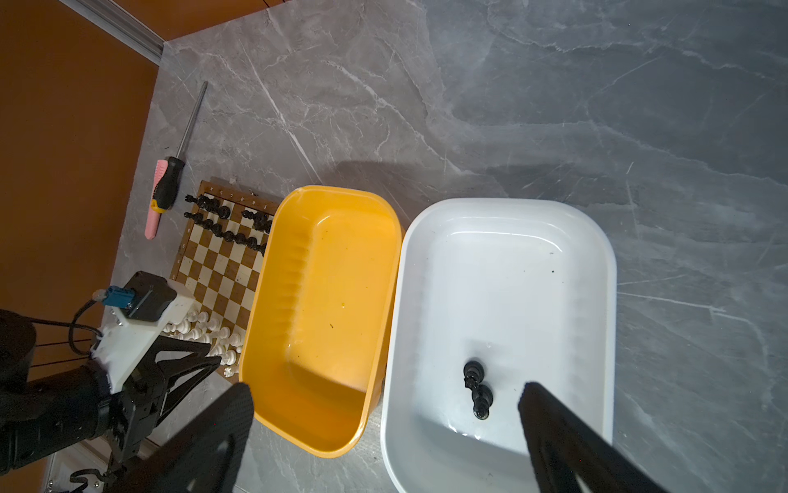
Q1. Estimate the distance from the fingertips to the black rows at (225, 230). Give it in mm.
A1. 417 mm

Q2. Under 90 mm from my fingertips to the white tub at (607, 274)? Return a boolean.
A2. false

